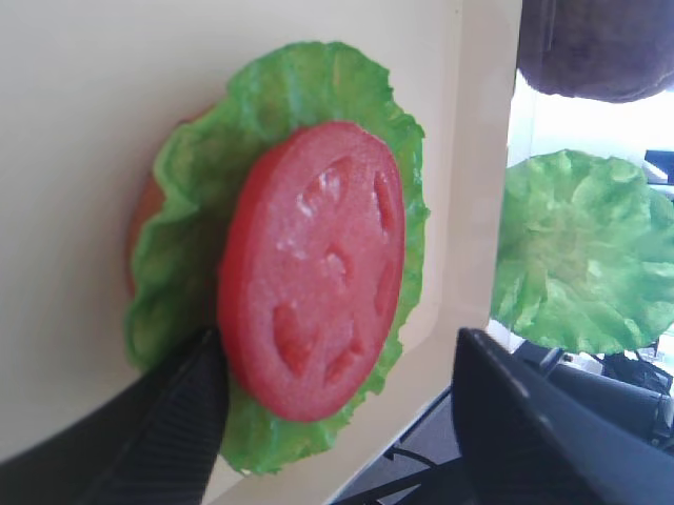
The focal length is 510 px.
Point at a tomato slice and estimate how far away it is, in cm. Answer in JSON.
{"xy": [312, 263], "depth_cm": 12.0}
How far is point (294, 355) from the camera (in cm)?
12.0
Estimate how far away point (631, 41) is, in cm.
22.1
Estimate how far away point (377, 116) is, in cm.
16.1
